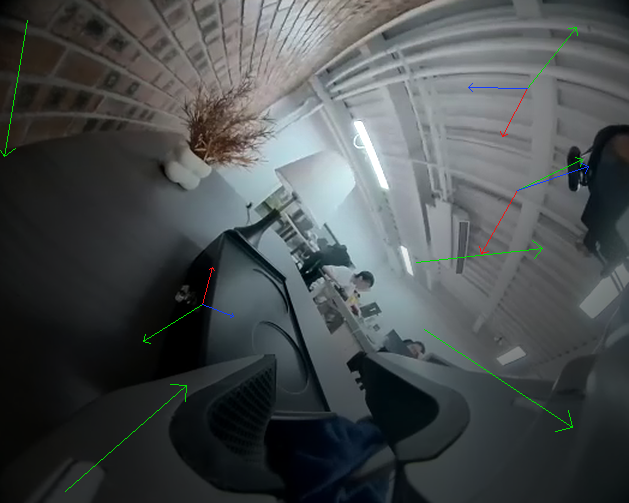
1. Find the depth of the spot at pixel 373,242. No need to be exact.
4.6m
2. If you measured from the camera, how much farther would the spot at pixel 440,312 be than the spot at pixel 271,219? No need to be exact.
3.2m
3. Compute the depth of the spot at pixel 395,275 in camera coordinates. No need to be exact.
4.6m
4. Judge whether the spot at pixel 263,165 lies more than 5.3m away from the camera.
no
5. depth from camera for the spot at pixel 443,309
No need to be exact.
3.7m
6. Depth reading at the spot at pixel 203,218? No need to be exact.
0.4m
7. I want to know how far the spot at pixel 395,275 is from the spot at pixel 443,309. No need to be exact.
1.5m
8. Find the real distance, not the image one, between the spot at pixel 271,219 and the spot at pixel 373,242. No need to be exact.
4.4m
